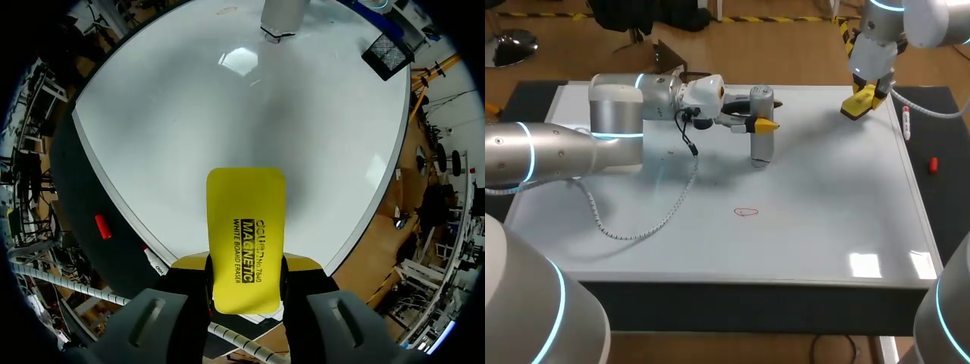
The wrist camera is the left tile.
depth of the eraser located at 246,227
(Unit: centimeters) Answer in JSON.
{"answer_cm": 9}
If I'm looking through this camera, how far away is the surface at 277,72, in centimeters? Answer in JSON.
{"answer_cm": 17}
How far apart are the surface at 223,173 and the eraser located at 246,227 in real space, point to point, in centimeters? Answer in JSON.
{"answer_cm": 3}
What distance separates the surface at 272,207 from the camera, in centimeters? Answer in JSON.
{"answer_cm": 9}
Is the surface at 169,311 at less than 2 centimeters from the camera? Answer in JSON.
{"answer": false}
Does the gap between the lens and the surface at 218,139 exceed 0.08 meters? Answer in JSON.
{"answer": true}
